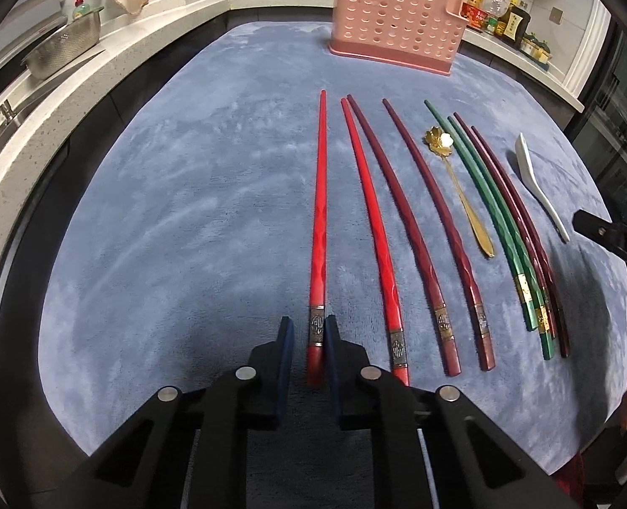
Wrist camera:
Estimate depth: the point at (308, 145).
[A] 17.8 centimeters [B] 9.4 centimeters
[A]
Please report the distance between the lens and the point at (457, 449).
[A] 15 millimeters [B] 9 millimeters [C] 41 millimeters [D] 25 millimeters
[C]
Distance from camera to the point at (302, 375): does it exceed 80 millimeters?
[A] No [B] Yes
[B]
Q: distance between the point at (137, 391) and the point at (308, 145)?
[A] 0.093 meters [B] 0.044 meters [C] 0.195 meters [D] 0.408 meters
[C]
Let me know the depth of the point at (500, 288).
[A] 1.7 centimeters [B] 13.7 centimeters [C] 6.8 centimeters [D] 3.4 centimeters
[B]
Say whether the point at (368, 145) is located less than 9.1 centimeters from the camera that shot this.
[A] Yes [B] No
[B]
